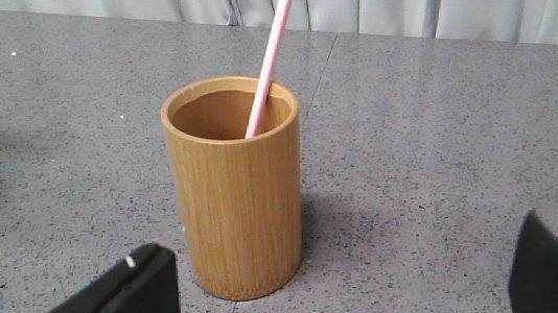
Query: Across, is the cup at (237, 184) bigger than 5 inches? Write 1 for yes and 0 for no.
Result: 0
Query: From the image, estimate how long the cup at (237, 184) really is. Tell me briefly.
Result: At full length, the cup at (237, 184) measures close to 5.9 inches.
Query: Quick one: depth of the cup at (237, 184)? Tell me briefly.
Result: Relative to the camera, the cup at (237, 184) sits at a depth of 11.7 inches.
